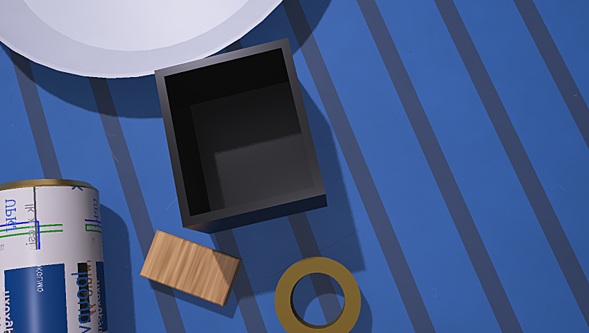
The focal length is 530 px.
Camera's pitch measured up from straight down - 12°
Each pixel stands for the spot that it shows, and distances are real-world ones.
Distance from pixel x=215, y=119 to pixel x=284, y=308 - 5.1 inches
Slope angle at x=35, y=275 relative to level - 24°
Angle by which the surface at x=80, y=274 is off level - 63°
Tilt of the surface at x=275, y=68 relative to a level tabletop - 90°
